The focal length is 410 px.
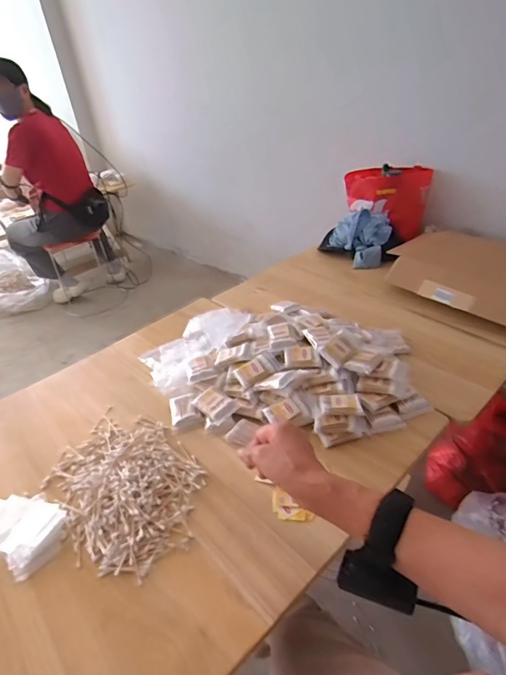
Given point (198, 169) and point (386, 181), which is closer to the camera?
point (386, 181)

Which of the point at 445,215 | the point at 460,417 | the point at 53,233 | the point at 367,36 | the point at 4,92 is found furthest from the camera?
the point at 53,233

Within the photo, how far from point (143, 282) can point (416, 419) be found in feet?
6.455

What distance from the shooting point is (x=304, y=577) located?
0.570m

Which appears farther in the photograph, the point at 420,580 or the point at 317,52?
the point at 317,52

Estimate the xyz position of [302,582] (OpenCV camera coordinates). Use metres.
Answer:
(0.068, 0.335, 0.565)

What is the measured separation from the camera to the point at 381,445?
73.3 cm

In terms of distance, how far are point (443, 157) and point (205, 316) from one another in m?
0.852

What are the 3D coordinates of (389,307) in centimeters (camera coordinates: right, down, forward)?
(36.4, -7.9, 110.2)

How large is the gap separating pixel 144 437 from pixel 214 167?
194.6 cm

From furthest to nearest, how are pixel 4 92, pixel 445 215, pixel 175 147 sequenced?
1. pixel 175 147
2. pixel 4 92
3. pixel 445 215

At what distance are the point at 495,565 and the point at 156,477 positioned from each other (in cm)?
53.0

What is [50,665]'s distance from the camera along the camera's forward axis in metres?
0.517

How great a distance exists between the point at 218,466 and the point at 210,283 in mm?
1669

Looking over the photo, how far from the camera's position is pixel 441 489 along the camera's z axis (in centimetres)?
117.8

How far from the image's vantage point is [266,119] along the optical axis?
74.59 inches

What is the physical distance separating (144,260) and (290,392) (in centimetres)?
193.5

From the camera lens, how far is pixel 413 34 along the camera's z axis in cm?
108.8

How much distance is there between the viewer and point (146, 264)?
97.58 inches

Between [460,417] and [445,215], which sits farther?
[445,215]

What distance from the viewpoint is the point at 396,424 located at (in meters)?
0.760

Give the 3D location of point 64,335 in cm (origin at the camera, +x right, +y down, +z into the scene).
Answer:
(-100.9, -1.2, 221.2)

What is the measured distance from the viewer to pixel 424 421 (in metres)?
0.755
